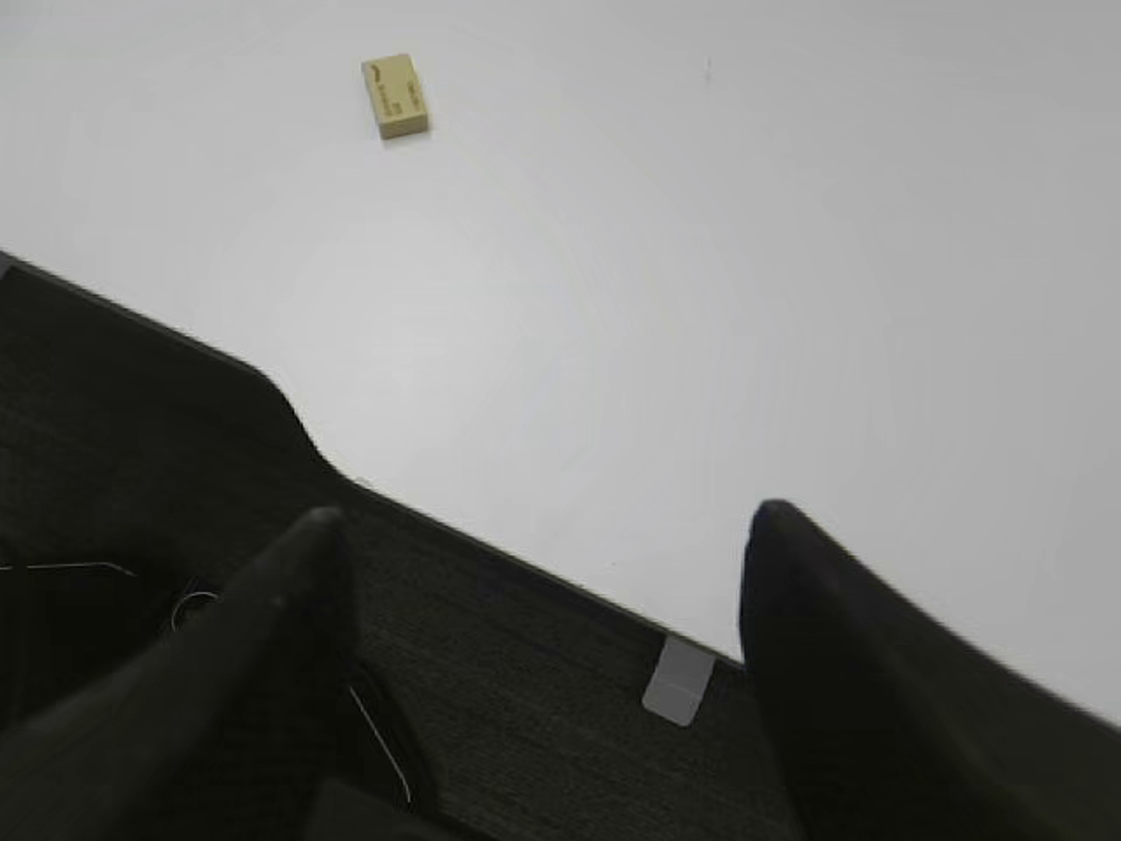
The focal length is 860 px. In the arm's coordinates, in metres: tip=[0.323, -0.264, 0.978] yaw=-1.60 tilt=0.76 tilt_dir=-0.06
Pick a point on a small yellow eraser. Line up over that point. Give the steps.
Small yellow eraser: at (396, 93)
Where the gripper would land: (516, 675)
Error right in the picture: about -0.055 m
Error up in the picture: about 0.218 m
Picture right, in the arm's axes = (cos(yaw), sin(yaw)) = (cos(-1.60), sin(-1.60)) = (-0.029, -1.000)
Picture up, in the arm's axes = (-sin(yaw), cos(yaw)) = (1.000, -0.029)
Move = error right * picture right + error up * picture up = -0.055 * (-0.029, -1.000) + 0.218 * (1.000, -0.029) = (0.220, 0.049) m
Target = tip + move = (0.323, -0.264) + (0.220, 0.049) = (0.543, -0.215) m
Length of the move = sqrt(0.220^2 + 0.049^2) = 0.225 m
Lined up already (within 0.02 m)? 0.225 >= 0.02, so no
